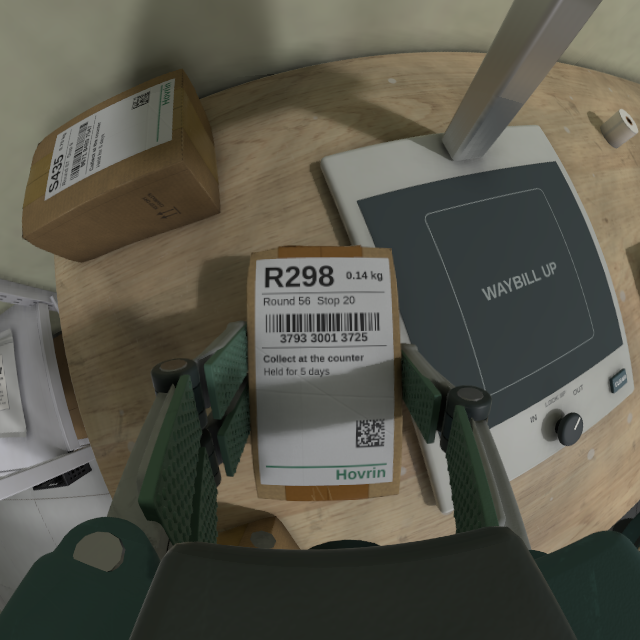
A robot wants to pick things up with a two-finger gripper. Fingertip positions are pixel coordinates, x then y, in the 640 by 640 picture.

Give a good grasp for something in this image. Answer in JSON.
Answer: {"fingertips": [[553, 453], [570, 399]]}

